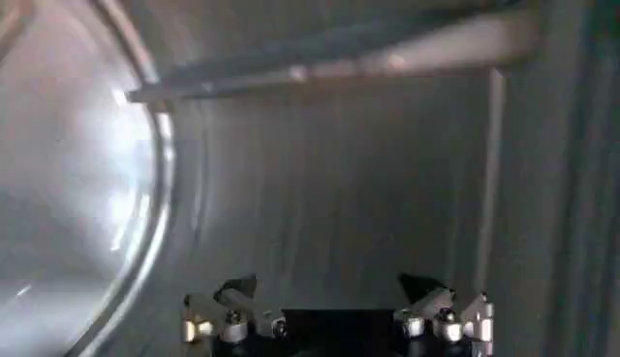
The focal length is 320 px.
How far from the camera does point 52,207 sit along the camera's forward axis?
0.406 metres

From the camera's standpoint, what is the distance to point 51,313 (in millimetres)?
410

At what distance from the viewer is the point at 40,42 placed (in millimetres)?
373

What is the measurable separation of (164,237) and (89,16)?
0.306 m

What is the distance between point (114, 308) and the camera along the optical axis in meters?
0.446

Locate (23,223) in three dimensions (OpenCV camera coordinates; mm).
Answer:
(-351, 50, 388)

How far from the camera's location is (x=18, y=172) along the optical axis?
1.246ft

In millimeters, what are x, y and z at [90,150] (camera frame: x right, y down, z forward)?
(-297, -43, 428)

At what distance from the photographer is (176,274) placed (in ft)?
1.466

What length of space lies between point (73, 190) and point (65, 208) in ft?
0.079

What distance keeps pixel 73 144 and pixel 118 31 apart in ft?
0.517

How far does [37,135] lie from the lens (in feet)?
1.270

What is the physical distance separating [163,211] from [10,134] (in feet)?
0.648

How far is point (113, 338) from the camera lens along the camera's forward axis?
16.88 inches
